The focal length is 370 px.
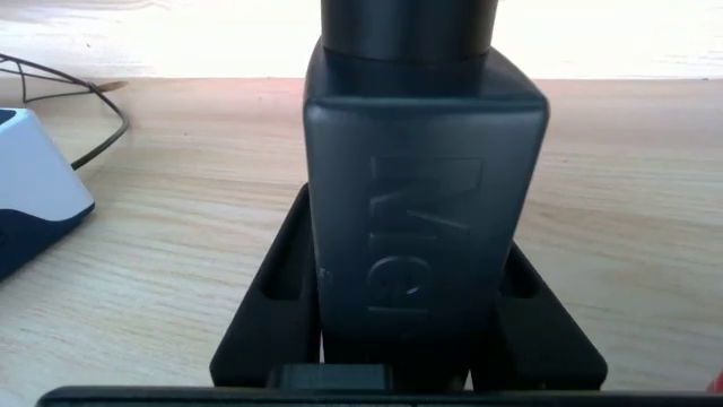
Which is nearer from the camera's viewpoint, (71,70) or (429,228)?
(429,228)

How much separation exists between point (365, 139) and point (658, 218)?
0.197m

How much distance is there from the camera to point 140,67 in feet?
1.611

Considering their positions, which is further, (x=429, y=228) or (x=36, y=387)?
(x=36, y=387)

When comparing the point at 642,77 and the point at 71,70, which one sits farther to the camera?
the point at 71,70

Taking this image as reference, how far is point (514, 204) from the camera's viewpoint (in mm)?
61

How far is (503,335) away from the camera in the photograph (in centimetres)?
7.2

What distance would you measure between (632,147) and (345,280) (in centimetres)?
25.2

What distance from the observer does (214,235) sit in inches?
7.93

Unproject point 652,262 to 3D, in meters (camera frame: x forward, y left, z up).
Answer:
(0.161, -0.128, -0.026)

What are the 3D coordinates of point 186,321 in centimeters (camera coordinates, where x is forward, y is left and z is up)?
(15.5, 7.4, -5.0)

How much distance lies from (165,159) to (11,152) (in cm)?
10.3

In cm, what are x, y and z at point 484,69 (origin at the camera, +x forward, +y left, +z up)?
(6.0, -2.0, 2.2)

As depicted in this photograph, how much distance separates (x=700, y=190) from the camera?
0.198m

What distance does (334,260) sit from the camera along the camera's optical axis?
6.6 centimetres

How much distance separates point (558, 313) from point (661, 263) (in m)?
0.124

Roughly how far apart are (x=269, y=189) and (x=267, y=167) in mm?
30

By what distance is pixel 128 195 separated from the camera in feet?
0.809

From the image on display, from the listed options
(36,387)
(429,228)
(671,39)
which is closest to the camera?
(429,228)

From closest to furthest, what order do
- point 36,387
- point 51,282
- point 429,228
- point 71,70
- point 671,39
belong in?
point 429,228 → point 36,387 → point 51,282 → point 671,39 → point 71,70

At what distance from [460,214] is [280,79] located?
41.0 cm

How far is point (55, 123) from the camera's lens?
1.242 feet

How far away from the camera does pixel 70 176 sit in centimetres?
21.6
